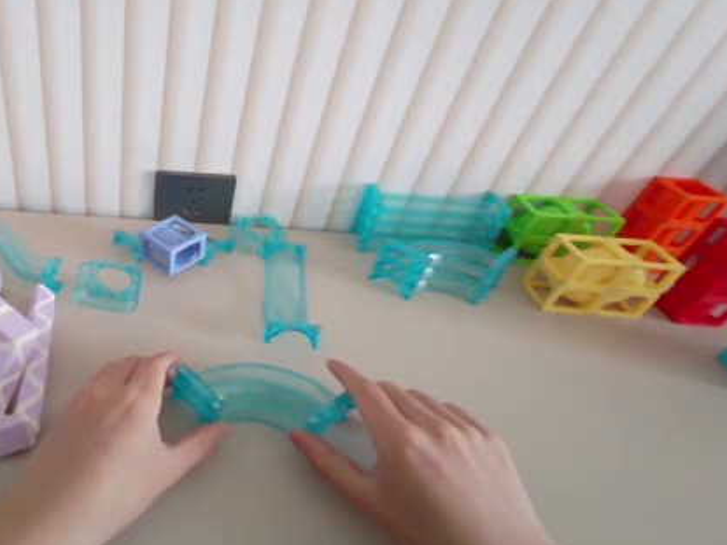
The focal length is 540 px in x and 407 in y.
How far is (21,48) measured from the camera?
0.383 m

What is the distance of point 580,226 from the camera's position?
2.207 feet

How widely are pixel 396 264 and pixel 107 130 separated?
0.338 m

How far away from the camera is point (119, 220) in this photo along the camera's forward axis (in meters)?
0.590

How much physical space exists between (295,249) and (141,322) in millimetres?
190

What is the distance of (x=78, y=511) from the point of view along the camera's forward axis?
318 millimetres

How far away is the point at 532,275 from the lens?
2.191 feet

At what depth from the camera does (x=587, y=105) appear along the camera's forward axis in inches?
22.52

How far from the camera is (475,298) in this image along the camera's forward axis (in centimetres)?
62.5

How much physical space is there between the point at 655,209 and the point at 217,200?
1.521 ft

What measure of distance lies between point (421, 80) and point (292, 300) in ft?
0.978

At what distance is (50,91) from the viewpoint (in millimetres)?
430

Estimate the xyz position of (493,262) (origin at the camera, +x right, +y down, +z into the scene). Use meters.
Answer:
(0.115, -0.018, 0.597)

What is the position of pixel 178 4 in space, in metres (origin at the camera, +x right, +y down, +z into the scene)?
(-0.143, -0.285, 0.380)

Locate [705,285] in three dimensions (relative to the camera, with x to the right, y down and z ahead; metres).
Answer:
(0.301, 0.000, 0.655)

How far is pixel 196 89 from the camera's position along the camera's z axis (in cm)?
46.2

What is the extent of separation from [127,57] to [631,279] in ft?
1.774

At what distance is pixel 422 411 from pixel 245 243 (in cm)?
27.3
